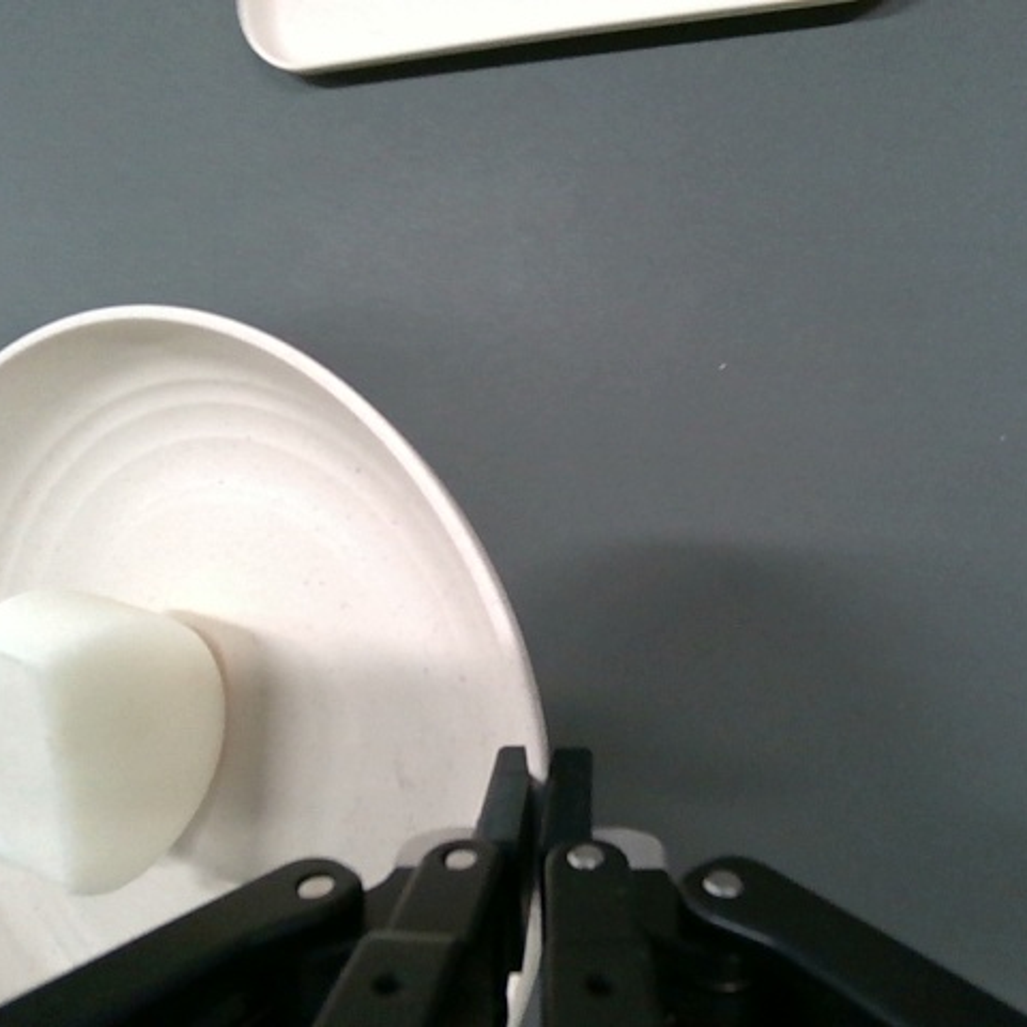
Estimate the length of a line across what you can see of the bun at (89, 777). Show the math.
True size ≈ 6.6 cm
Edges: (89, 593), (89, 895)
Size in pixels = 895 − 593 = 302 px
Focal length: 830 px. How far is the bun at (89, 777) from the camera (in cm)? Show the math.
Depth = focal length × true size / size in pixels = 830 × 6.6 / 302 = 18.1 cm
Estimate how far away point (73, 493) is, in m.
0.209
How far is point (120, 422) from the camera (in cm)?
20.0
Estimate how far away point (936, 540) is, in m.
0.314
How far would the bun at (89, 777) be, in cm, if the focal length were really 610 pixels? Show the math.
Depth = focal length × true size / size in pixels = 610 × 6.6 / 302 = 13.3 cm
